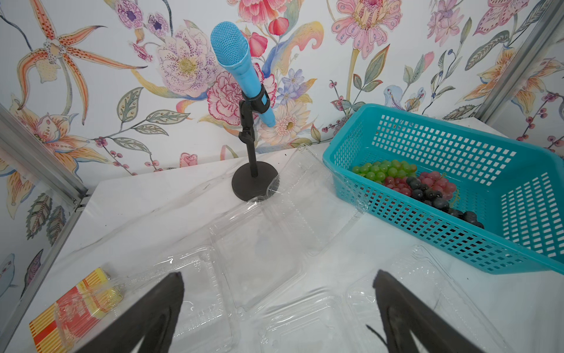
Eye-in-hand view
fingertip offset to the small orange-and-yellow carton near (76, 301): left 300 mm / down 204 mm / forward 117 mm
